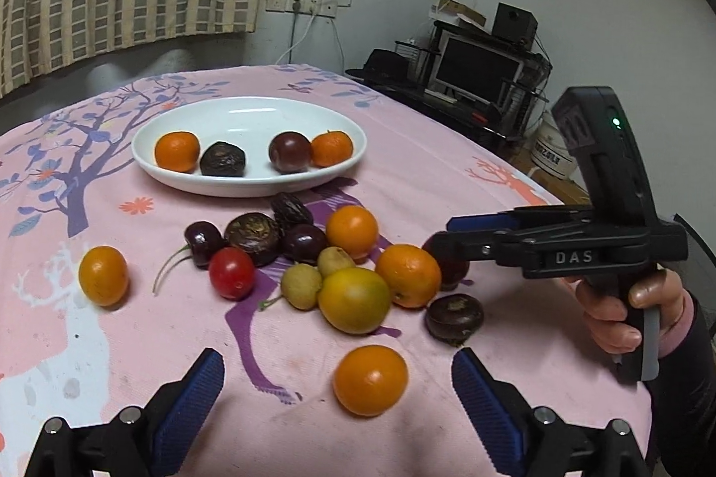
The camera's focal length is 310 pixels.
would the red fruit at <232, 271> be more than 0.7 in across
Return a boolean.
True
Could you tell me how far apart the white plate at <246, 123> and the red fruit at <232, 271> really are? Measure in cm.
About 28.1 cm
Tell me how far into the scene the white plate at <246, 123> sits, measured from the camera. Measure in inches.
About 14.2 in
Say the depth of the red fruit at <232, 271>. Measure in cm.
About 16.9 cm
